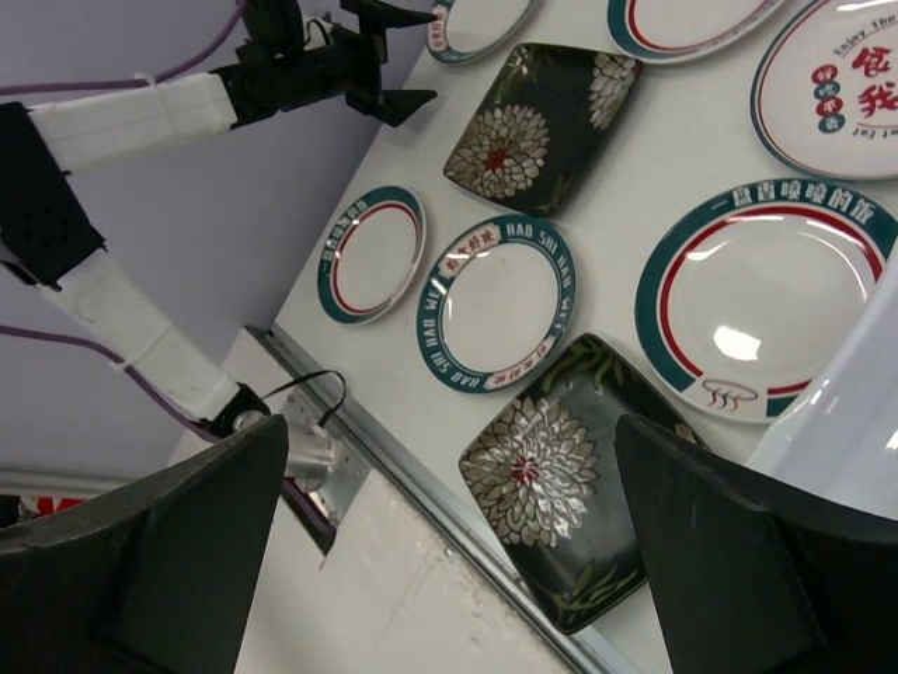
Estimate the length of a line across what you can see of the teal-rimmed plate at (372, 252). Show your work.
True size ≈ 19.6 cm
Edge pixels: (343, 322), (398, 187)
Size in pixels = √((398 − 343)² + (322 − 187)²) = 146 px
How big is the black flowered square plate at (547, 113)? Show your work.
True size ≈ 19.2 cm
Edge pixels: (495, 201), (585, 49)
Size in pixels = √((585 − 495)² + (201 − 49)²) = 177 px
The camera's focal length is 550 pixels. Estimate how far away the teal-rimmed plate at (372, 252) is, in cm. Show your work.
Depth = focal length × true size ÷ size in pixels = 550 × 19.6 ÷ 146 = 73.8 cm
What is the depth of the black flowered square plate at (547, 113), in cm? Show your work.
Depth = focal length × true size ÷ size in pixels = 550 × 19.2 ÷ 177 = 59.7 cm
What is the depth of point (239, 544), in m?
0.116
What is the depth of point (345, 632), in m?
0.599
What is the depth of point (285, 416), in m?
0.757
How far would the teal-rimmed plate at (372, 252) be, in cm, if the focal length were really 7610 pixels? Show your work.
Depth = focal length × true size ÷ size in pixels = 7610 × 19.6 ÷ 146 = 1021.6 cm
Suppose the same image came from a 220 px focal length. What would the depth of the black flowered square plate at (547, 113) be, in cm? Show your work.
Depth = focal length × true size ÷ size in pixels = 220 × 19.2 ÷ 177 = 23.9 cm
